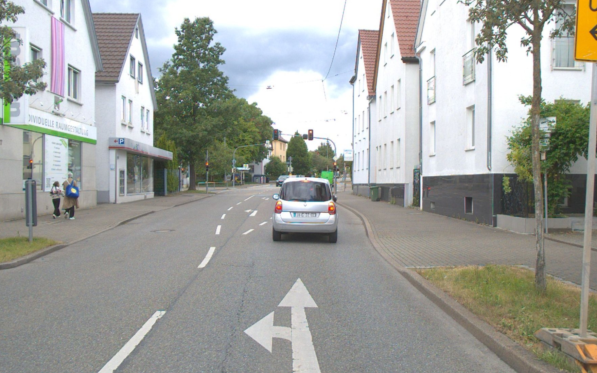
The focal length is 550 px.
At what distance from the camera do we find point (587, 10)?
4438 mm

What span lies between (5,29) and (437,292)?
356 inches

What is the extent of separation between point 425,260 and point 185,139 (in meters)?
45.5

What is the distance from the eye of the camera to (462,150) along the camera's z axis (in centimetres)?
1962

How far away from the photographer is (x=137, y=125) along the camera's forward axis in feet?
117

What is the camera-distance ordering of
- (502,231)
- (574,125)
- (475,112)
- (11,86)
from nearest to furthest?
(11,86), (574,125), (502,231), (475,112)

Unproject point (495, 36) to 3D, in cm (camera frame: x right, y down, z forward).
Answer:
(279, -202, 771)

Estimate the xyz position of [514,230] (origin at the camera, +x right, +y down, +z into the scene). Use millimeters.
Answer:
(6065, 1167, 15389)

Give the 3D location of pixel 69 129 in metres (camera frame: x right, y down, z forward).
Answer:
(-9.94, -2.35, 23.83)

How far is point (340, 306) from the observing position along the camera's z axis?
22.4 ft

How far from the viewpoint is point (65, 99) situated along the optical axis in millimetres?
23593

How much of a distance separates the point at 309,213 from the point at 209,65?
51267 mm

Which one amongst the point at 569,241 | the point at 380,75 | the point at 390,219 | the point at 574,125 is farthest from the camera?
the point at 380,75

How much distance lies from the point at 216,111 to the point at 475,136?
4338cm

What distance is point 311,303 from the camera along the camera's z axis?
692 cm

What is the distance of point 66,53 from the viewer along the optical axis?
23.5 meters

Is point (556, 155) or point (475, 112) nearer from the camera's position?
point (556, 155)

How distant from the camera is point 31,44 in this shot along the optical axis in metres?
20.5

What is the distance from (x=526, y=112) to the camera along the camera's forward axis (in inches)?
655

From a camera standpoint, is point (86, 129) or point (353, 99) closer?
point (86, 129)

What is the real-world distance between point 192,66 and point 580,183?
158 ft

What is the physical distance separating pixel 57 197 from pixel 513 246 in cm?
1578

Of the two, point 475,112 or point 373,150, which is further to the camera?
point 373,150
